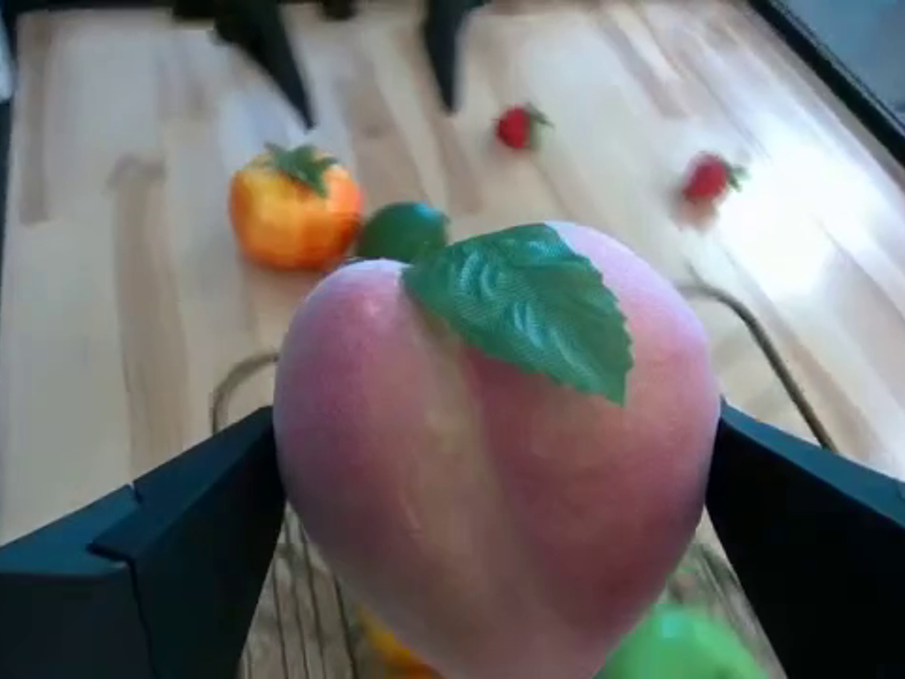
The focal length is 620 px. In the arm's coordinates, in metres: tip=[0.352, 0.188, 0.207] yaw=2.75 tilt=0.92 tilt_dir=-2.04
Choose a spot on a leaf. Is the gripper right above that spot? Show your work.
Leaf: at (532, 300)
Spot straight below the gripper: (510, 439)
Gap right in the picture: about -0.004 m
Gap up in the picture: about 0.006 m
Picture right, in the arm's axes = (cos(yaw), sin(yaw)) = (cos(2.75), sin(2.75)) = (-0.924, 0.382)
Picture up, in the arm's axes = (-sin(yaw), cos(yaw)) = (-0.382, -0.924)
Move = gap right * picture right + gap up * picture up = -0.004 * (-0.924, 0.382) + 0.006 * (-0.382, -0.924) = (0.001, -0.007) m
Goal = tip + move = (0.352, 0.188) + (0.001, -0.007) = (0.353, 0.181) m
Length of the move = sqrt(0.001^2 + (-0.007)^2) = 0.007 m
Lined up (within 0.02 m)? 0.007 < 0.02, so yes
